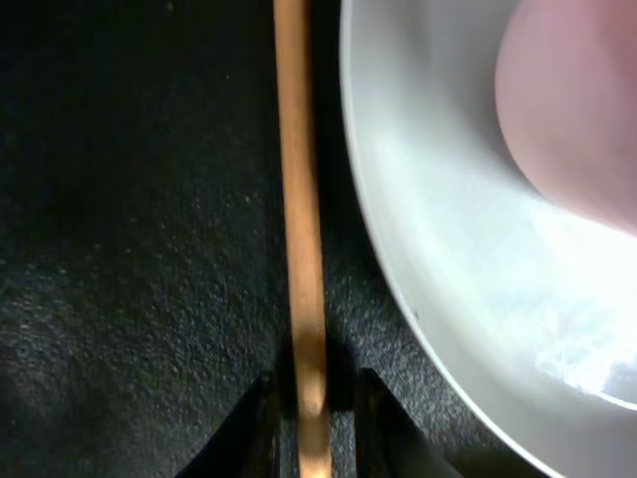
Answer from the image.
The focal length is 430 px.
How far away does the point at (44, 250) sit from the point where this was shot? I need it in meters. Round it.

The point at (44, 250) sits about 0.09 meters away.

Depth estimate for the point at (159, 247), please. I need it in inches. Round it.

Roughly 4 inches.

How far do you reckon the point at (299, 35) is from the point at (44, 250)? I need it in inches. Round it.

The distance is about 3 inches.

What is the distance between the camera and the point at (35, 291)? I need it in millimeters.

I'd say 95 millimeters.

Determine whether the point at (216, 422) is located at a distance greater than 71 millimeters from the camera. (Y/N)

Y

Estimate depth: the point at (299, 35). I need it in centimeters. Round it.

Around 9 centimeters.

